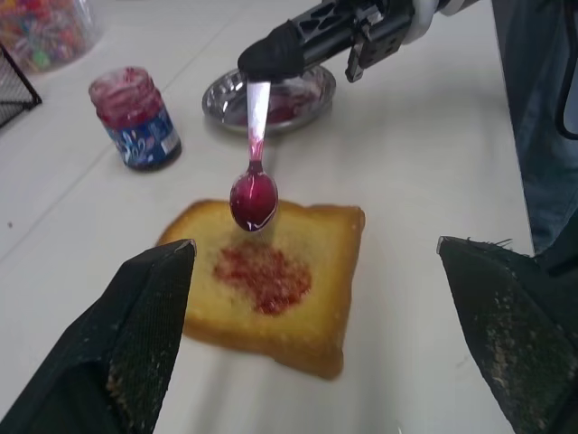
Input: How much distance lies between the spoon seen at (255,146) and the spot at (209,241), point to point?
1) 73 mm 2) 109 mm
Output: 1
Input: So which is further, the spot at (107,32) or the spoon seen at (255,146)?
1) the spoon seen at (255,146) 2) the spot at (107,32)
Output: 2
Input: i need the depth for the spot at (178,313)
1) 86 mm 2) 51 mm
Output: 1
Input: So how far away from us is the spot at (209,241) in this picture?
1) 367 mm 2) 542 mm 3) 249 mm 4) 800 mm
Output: 3
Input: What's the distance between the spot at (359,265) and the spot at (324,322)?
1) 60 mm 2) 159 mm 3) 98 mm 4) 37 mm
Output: 1
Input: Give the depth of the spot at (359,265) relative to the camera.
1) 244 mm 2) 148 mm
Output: 1
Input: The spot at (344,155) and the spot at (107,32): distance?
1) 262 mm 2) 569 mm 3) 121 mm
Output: 2
